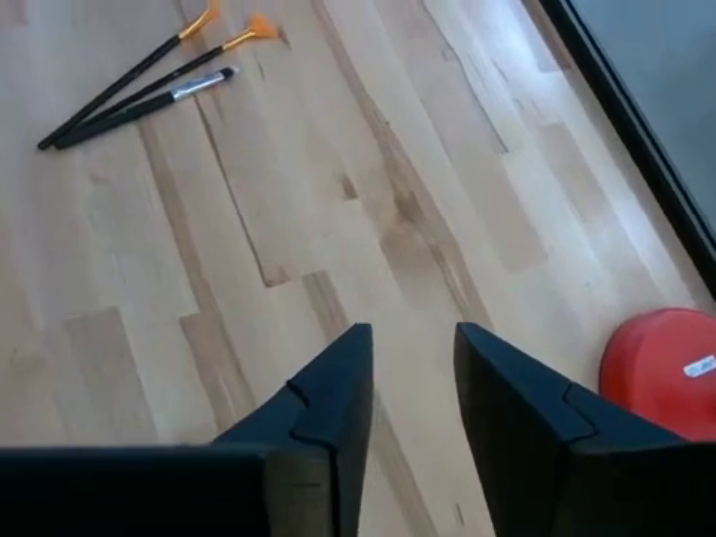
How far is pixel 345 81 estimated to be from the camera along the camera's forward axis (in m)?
0.395

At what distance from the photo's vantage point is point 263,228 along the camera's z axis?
0.337 metres

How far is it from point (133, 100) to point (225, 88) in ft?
0.213

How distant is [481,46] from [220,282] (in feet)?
1.053

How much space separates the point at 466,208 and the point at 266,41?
20.8cm

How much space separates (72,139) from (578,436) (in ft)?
1.168

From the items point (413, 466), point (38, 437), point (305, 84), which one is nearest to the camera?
point (38, 437)

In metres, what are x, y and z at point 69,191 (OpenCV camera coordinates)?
(-0.184, -0.049, 0.316)

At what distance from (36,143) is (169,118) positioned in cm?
8.4

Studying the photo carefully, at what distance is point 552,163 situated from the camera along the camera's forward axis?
16.44 inches

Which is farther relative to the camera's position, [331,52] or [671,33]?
[671,33]

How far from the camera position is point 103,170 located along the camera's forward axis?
0.325 metres

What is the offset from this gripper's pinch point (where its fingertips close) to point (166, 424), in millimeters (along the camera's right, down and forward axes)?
(-126, 73, 177)

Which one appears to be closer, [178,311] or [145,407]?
[145,407]

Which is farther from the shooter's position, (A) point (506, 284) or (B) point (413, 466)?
(A) point (506, 284)

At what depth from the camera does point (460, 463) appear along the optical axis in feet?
1.036

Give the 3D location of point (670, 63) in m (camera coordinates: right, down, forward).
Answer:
(1.251, -0.821, 1.870)

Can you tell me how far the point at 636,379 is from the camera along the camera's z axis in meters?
0.338

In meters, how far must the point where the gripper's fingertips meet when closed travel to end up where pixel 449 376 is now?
0.237

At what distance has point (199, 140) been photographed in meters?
0.348

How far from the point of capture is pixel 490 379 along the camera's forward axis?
0.279 feet

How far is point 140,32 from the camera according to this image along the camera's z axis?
14.38 inches

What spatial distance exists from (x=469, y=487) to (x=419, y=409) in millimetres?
58

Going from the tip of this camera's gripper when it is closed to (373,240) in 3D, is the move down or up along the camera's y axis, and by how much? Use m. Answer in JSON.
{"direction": "up", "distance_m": 0.038}

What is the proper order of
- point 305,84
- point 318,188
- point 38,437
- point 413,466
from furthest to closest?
point 305,84
point 318,188
point 413,466
point 38,437

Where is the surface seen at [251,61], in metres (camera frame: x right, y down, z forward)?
(-0.083, -0.161, 0.380)

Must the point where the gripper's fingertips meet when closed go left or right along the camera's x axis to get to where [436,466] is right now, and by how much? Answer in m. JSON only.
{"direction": "right", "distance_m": 0.036}
